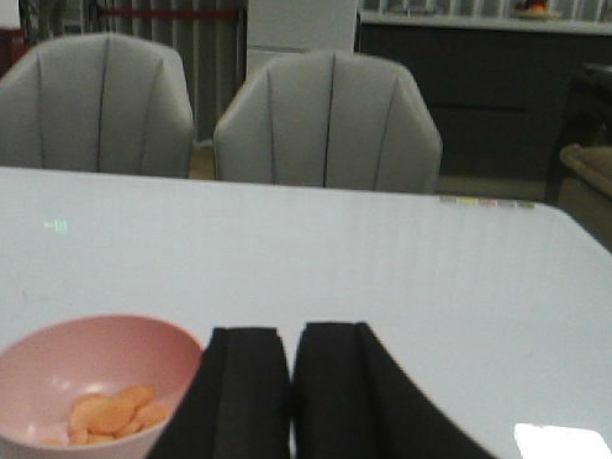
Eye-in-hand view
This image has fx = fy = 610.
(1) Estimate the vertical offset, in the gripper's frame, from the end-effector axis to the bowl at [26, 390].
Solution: Down: 16.7 cm
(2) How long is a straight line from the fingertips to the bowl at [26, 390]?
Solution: About 31.1 cm
